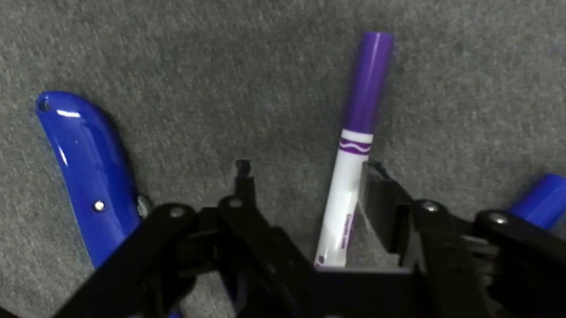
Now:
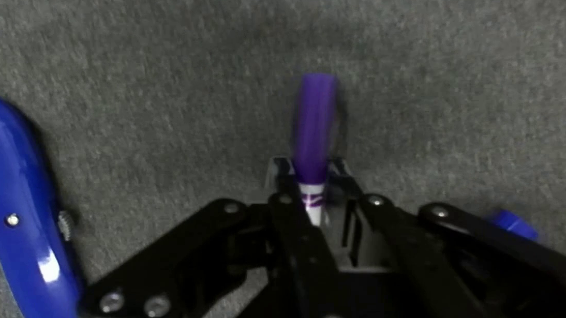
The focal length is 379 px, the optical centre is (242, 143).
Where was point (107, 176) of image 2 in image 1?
[177, 162]
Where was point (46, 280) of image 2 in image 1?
hidden
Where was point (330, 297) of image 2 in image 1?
on the gripper
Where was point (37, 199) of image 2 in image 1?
[120, 183]
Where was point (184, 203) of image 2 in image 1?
hidden
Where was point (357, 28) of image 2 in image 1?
[399, 12]
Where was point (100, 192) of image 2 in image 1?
[172, 176]
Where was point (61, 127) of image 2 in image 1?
[137, 118]
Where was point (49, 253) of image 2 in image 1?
hidden
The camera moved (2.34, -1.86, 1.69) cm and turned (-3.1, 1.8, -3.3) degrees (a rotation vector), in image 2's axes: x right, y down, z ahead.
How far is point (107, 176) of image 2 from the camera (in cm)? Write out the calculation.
Same point in image 1: (177, 162)
Lens distortion: small
Without the rotation = (177, 162) rotated by (3.1, -1.8, 3.3) degrees = (164, 137)
Disparity in x = 164 - 107 = 57 px
Pixels from centre = 164 - 242 = -78 px
Depth = (focal length * move right - pixels from centre * move ahead) / disparity = (379 * 2.34 - (-78) * 1.69) / 57 = (886.86 - (-131.82)) / 57 = 1018.68 / 57 = 17.9 cm
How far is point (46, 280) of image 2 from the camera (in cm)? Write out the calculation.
Same point in image 1: hidden, so can't triangulate
Depth: about 17.1 cm
